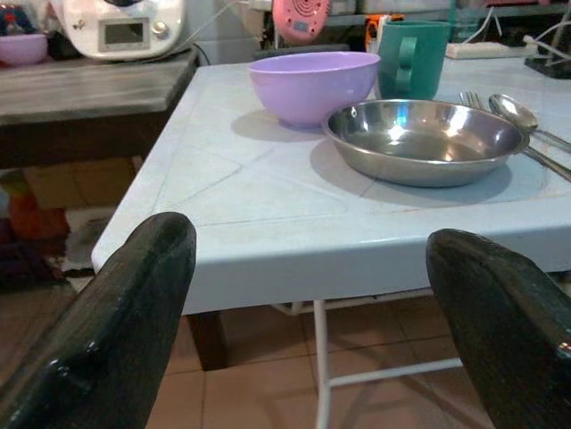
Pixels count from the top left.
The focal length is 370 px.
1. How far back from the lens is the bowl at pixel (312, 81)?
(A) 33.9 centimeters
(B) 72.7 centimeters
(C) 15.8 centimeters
A
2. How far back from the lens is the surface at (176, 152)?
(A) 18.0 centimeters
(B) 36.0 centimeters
B
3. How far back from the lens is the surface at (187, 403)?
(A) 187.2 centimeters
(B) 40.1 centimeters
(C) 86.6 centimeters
C
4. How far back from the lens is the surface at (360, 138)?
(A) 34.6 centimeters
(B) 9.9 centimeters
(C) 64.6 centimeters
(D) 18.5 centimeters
A
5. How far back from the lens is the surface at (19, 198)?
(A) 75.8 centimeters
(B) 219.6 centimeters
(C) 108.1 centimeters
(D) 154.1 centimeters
C
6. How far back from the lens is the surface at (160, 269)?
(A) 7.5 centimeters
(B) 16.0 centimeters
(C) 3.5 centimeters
A
